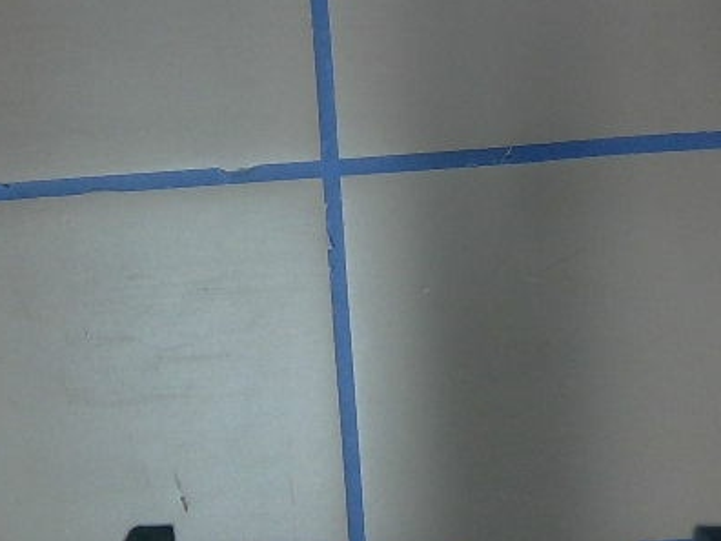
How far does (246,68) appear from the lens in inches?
18.60

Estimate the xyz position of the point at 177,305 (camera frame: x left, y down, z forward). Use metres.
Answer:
(0.107, 0.020, 0.494)

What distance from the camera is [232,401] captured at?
501 millimetres

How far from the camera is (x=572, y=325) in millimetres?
487

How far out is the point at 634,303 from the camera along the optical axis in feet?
1.59

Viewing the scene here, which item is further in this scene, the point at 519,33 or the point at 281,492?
the point at 281,492

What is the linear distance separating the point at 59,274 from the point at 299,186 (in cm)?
15.0

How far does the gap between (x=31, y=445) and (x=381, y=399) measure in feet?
0.69

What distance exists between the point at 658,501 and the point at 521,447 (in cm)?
8.7

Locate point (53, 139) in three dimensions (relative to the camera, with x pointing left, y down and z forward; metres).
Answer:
(0.176, -0.075, 0.482)

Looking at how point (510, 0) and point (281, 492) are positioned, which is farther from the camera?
point (281, 492)

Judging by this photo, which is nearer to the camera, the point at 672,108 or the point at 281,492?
the point at 672,108

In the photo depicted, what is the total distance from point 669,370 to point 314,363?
20.5 cm

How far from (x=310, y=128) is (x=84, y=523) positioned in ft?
0.90

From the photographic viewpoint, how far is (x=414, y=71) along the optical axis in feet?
1.54

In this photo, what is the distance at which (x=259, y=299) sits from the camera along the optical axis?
492mm

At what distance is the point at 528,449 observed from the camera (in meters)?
0.50

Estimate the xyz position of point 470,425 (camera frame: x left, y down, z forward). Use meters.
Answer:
(-0.065, 0.091, 0.498)

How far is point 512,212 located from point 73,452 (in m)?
0.30

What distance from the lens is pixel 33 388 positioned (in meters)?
0.50

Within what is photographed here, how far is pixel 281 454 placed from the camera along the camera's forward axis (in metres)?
0.51
